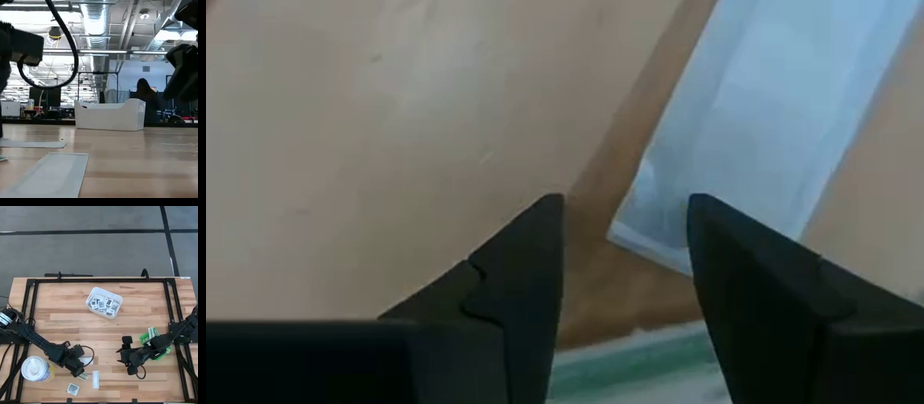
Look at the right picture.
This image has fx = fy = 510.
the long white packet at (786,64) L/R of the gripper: right
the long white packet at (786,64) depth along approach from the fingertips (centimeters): 1.7
